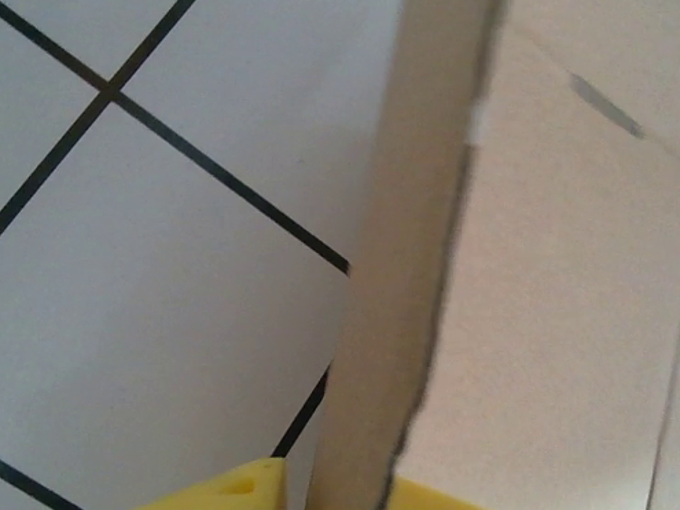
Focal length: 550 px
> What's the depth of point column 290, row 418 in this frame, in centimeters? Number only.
15.7
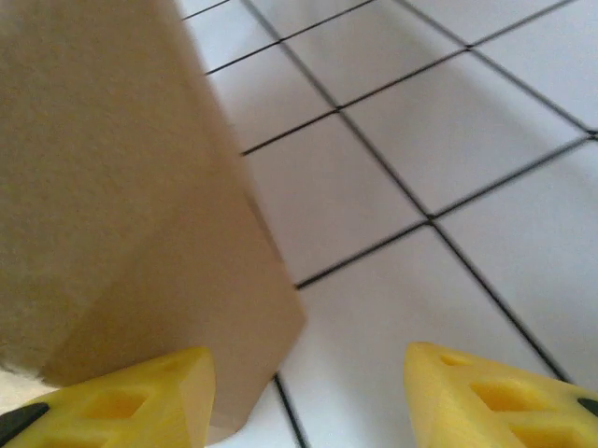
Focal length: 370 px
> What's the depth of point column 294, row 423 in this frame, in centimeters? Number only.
14.9
